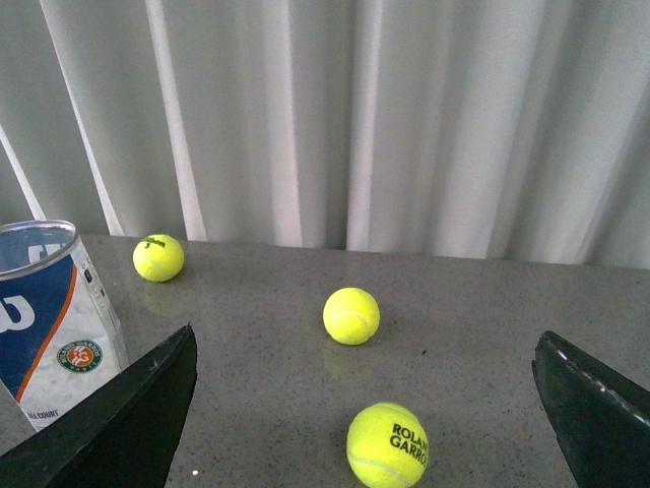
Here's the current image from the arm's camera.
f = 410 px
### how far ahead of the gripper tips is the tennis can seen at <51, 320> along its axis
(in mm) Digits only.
125

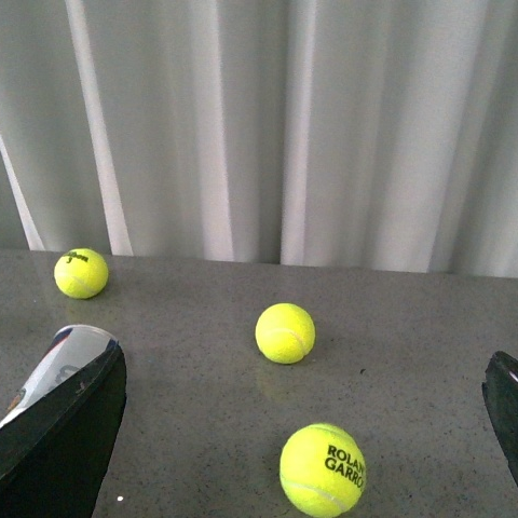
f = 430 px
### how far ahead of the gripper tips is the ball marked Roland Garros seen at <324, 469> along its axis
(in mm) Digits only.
114

